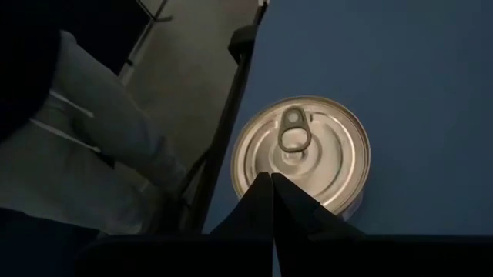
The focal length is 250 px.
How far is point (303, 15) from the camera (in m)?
0.265
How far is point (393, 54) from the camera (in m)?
0.201
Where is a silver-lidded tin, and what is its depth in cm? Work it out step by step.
Position in the image: (303, 141)
Opposite edges: (238, 138), (369, 165)
Apparent span = √((369 − 238)² + (165 − 138)²) = 134 px
True span ≈ 7.4 cm
Distance from the camera = focal length × true span ÷ apparent span = 250 × 7.4 ÷ 134 = 13.8 cm
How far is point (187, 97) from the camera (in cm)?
156.9
